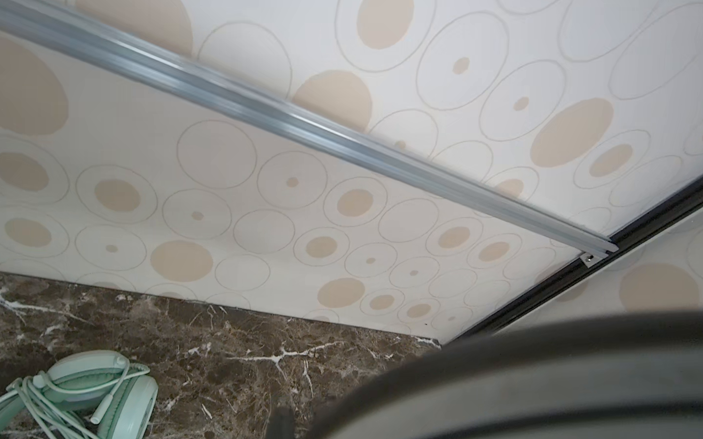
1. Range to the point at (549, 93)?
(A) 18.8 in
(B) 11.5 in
(A)
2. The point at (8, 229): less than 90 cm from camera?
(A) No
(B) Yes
(B)
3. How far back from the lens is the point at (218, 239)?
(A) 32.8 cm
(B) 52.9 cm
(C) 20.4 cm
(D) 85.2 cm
(B)
